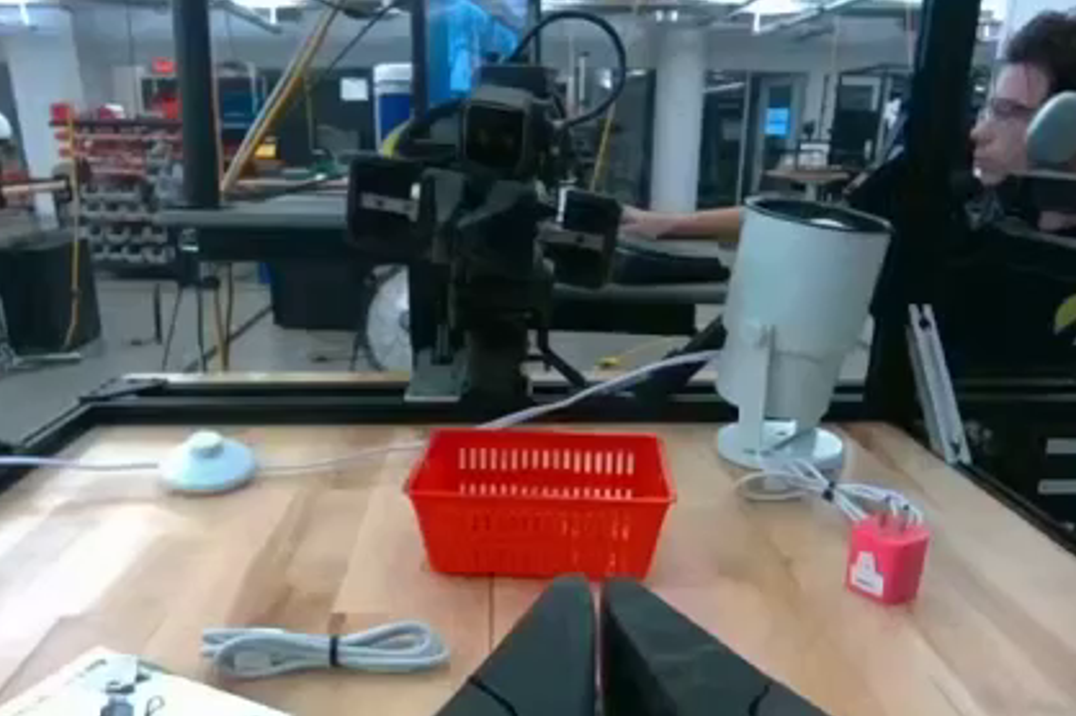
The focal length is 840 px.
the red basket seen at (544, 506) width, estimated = 14.8 centimetres
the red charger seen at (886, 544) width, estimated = 4.1 centimetres
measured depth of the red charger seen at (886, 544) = 47.5 centimetres
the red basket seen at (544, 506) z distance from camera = 49.1 centimetres
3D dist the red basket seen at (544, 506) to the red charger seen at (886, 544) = 19.7 centimetres
